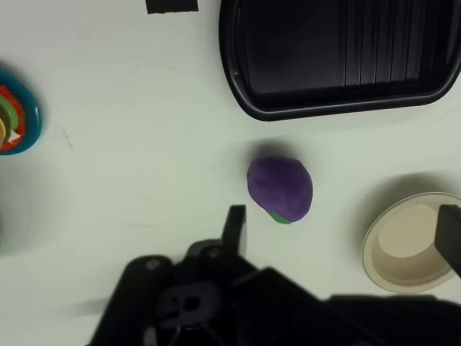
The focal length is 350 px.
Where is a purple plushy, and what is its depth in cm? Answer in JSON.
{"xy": [280, 189], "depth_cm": 36.1}
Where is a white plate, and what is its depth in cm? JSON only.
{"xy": [406, 267], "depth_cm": 50.8}
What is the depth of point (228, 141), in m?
0.412
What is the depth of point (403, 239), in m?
0.498
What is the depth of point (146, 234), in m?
0.455
